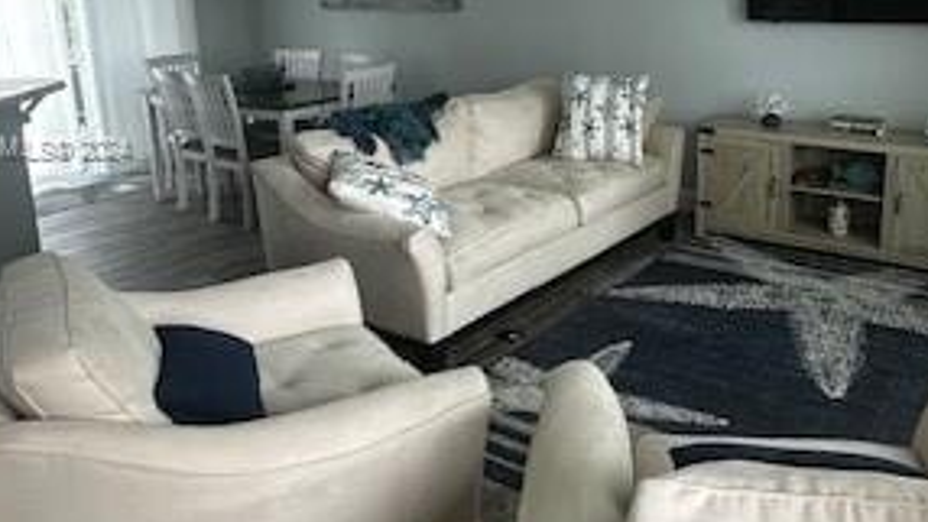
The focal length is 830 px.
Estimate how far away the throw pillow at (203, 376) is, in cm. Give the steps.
Edge pixels: (154, 385), (261, 385)
Physical size ~ 23.1 cm
Size in the image = 261 - 154 = 107 px
Depth = focal length * physical size / size in the image = 830 * 23.1 / 107 = 179.2 cm
